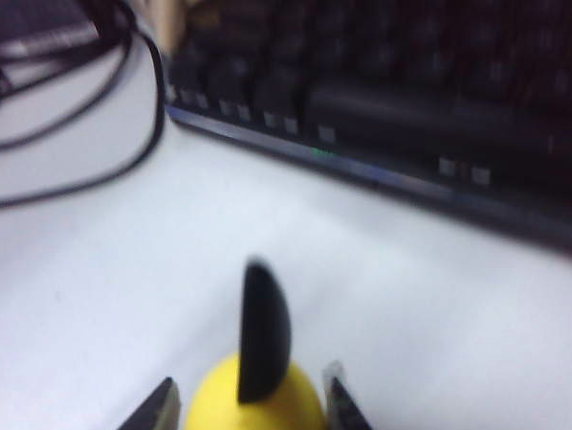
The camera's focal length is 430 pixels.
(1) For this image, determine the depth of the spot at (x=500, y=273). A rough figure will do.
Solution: Approximately 135 millimeters
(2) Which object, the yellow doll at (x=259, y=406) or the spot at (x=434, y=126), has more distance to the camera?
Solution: The spot at (x=434, y=126)
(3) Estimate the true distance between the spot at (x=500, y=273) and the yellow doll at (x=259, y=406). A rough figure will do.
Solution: Approximately 91 millimeters
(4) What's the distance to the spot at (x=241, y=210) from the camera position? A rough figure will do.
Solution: Approximately 172 millimeters
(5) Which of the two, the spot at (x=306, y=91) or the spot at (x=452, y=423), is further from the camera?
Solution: The spot at (x=306, y=91)
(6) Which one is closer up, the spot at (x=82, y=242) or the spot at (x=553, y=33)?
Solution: The spot at (x=553, y=33)
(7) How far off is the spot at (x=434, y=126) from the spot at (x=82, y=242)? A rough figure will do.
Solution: Approximately 142 millimeters
